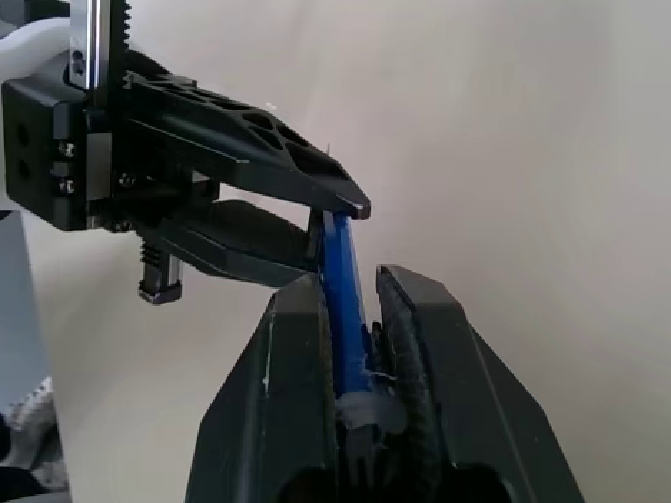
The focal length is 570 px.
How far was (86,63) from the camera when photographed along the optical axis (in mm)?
137

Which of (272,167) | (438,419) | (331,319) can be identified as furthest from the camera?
(272,167)

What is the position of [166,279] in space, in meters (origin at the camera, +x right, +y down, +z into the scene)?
(-0.054, 0.009, 0.179)

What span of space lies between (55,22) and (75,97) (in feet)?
0.172

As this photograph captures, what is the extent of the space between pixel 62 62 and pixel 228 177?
0.242 ft

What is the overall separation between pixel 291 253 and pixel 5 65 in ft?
0.328

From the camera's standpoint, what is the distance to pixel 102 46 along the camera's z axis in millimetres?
136

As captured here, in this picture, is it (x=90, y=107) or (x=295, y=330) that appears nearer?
(x=295, y=330)

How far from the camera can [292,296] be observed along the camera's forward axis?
8.3 centimetres

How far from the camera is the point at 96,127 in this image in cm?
14.0

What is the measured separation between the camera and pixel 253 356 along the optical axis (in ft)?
0.232

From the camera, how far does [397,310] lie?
0.265ft

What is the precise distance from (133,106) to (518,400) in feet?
0.401

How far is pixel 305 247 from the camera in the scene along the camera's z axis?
13.8cm

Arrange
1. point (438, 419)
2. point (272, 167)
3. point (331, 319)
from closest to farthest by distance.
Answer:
1. point (438, 419)
2. point (331, 319)
3. point (272, 167)

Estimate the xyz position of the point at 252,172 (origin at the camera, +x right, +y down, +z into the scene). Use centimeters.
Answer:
(-1.9, -1.8, 12.8)

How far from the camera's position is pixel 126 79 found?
0.481 feet

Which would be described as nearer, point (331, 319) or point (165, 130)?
point (331, 319)

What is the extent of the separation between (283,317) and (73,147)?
94 mm

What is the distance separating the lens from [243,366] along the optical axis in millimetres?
70

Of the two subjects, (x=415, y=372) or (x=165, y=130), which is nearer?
(x=415, y=372)

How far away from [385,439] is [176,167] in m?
0.108

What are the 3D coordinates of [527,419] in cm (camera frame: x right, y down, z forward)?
(2.2, 1.9, 6.4)
